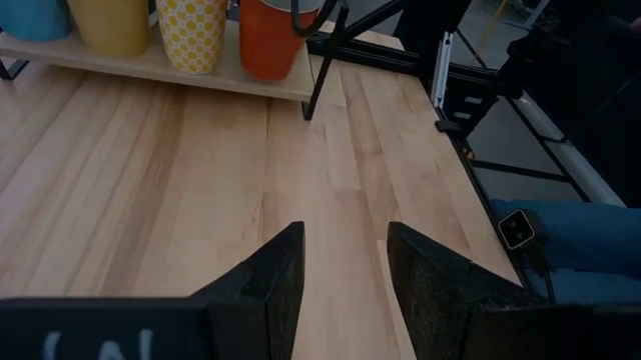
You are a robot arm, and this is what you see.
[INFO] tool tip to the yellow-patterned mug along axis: 33.1cm.
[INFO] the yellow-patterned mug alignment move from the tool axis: Left by 16.9cm, up by 11.0cm.
